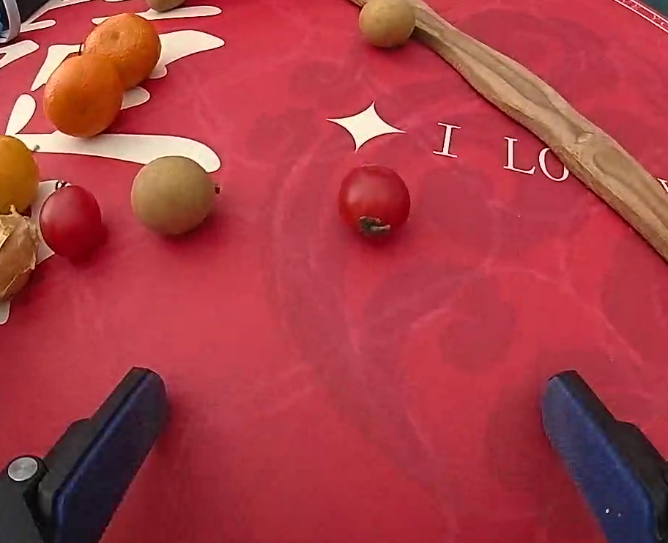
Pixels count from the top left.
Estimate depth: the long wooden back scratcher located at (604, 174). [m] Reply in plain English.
From where the picture was taken, the long wooden back scratcher located at (604, 174) is about 0.144m away.

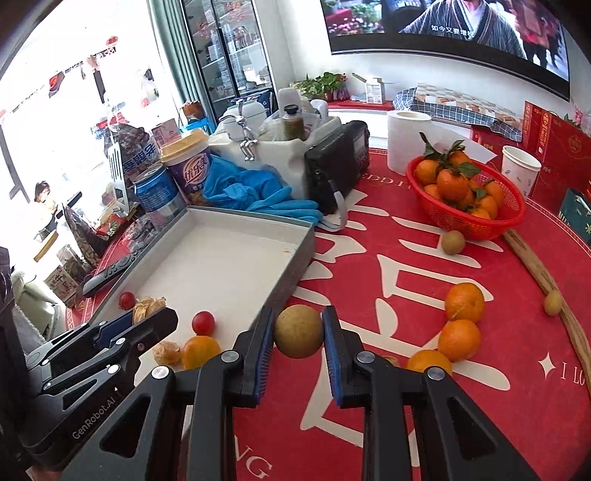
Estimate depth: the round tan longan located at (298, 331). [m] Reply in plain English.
From where the picture was taken, the round tan longan located at (298, 331) is about 0.101m away.

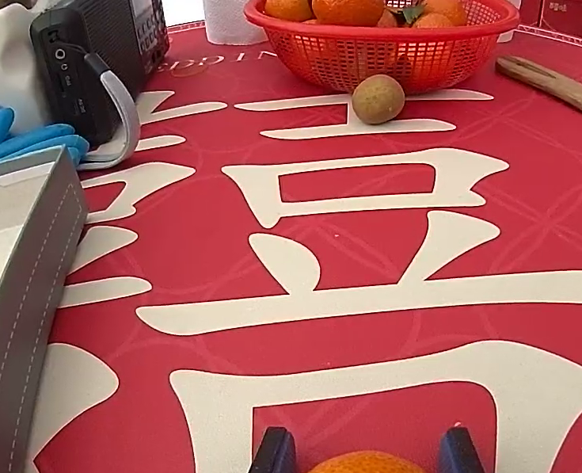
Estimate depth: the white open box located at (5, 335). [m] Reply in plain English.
From where the picture was taken, the white open box located at (5, 335) is about 0.131m away.

